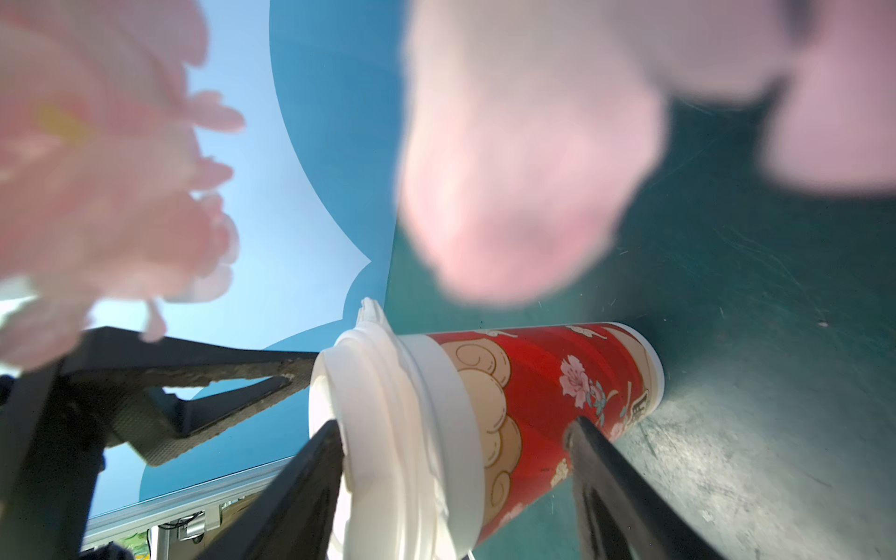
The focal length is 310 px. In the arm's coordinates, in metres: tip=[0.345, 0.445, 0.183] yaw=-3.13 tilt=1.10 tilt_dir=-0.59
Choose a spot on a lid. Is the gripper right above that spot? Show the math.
Lid: at (383, 437)
Spot straight below the gripper: (448, 449)
Gap right in the image ≈ -0.005 m
Gap up in the image ≈ 0.005 m
Image right, in the arm's axes = (cos(yaw), sin(yaw)) = (cos(-3.13), sin(-3.13)) = (-1.000, -0.012)
Image up, in the arm's axes = (-sin(yaw), cos(yaw)) = (0.012, -1.000)
Move = gap right · image right + gap up · image up = -0.005 · (-1.000, -0.012) + 0.005 · (0.012, -1.000) = (0.005, -0.005) m
Target = tip + move = (0.345, 0.445) + (0.005, -0.005) = (0.350, 0.440) m
Distance to move = √(0.005² + (-0.005)²) = 0.007 m
Lined up (within 0.02 m)? 0.007 < 0.02, so yes
